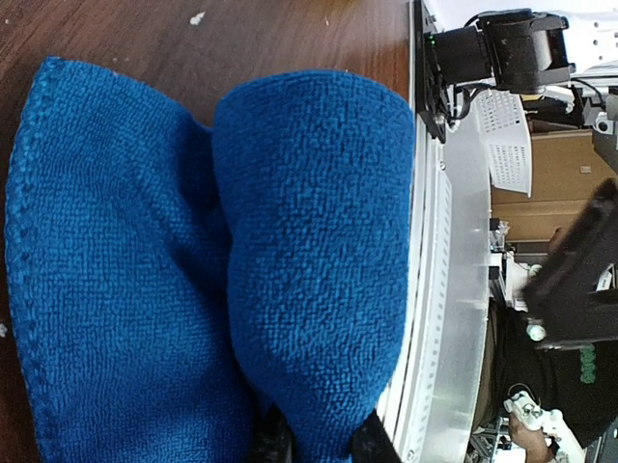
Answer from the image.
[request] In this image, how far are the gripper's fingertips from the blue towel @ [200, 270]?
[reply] 6 centimeters
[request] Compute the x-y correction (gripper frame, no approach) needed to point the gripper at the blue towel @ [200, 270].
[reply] 3 centimeters to the left / 5 centimeters up
